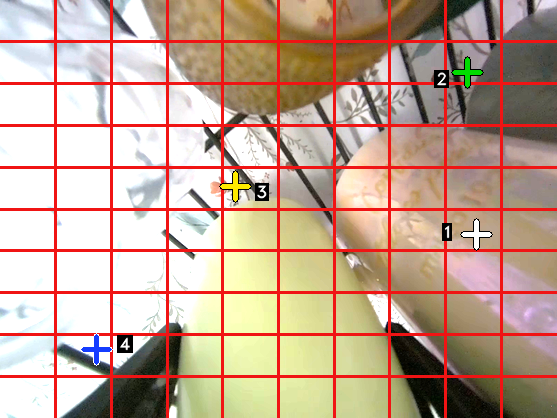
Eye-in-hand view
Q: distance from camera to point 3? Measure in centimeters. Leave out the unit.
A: 14.9
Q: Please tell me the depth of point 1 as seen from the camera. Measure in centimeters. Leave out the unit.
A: 6.4
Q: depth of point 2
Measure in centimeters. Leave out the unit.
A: 15.6
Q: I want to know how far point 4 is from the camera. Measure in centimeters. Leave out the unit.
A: 17.1
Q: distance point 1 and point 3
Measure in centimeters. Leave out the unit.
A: 12.0
